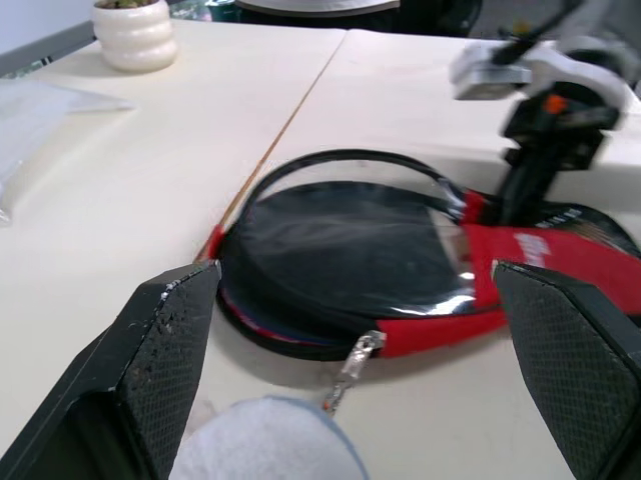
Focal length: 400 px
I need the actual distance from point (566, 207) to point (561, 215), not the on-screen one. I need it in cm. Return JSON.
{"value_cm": 1.1}
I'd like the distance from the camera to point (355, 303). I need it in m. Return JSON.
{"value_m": 0.208}
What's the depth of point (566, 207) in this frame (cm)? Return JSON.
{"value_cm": 27.8}
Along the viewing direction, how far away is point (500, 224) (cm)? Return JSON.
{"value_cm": 26.7}
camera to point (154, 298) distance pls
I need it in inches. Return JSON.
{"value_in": 2.8}
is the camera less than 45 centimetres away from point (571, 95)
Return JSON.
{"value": true}
